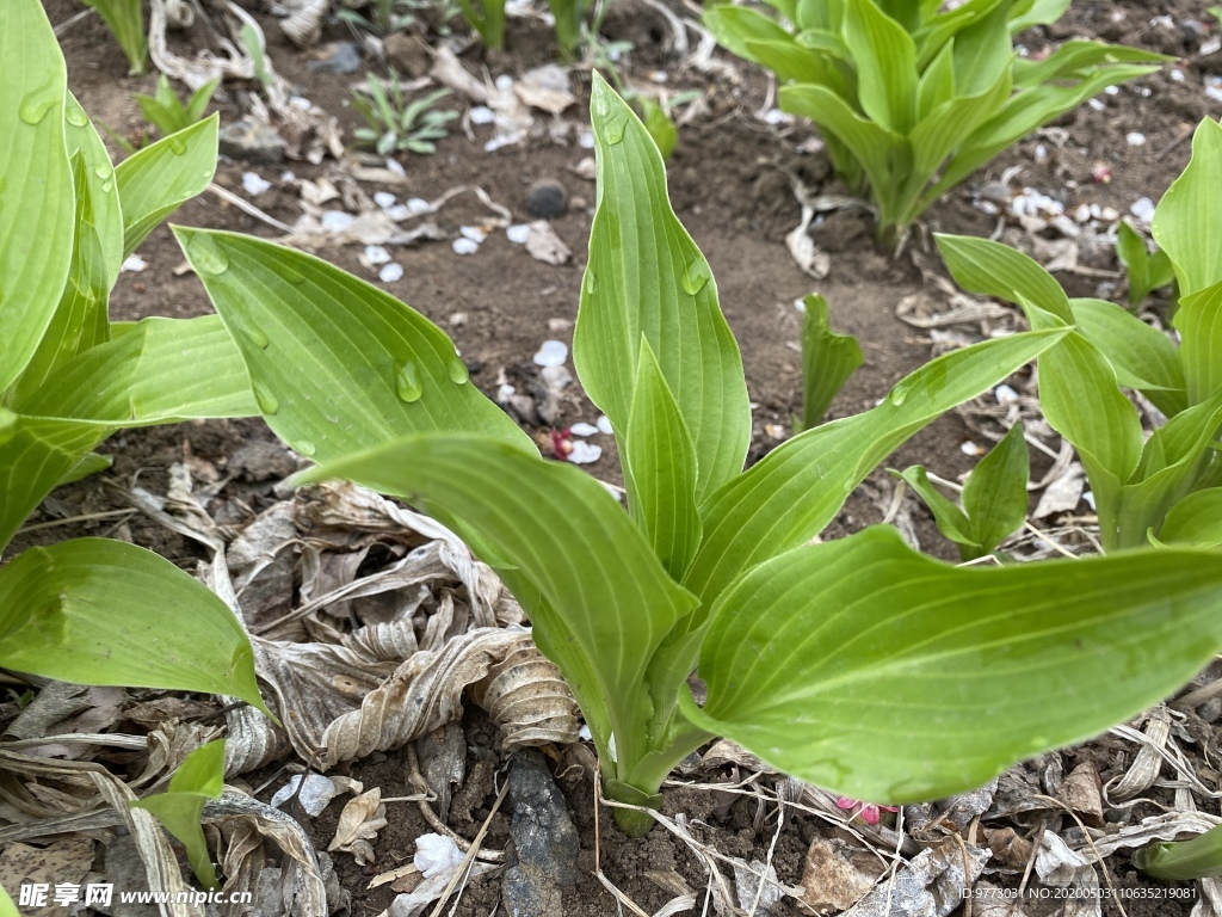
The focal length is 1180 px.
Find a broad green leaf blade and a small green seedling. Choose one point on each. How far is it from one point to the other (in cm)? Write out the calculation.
Broad green leaf blade: at (654, 302), depth ≈ 37.1 cm
Small green seedling: at (191, 805), depth ≈ 31.8 cm
Difference across the image ≈ 19.1 cm
Depth difference = 37.1 − 31.8 = 5.3 cm
Total distance = √(difference across the image² + depth difference²) = √(19.1² + 5.3²) = 19.8 cm
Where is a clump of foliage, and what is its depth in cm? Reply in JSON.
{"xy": [400, 117], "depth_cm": 78.3}
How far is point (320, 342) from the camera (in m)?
0.32
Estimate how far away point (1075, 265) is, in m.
0.71
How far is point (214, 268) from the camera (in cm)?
30.7
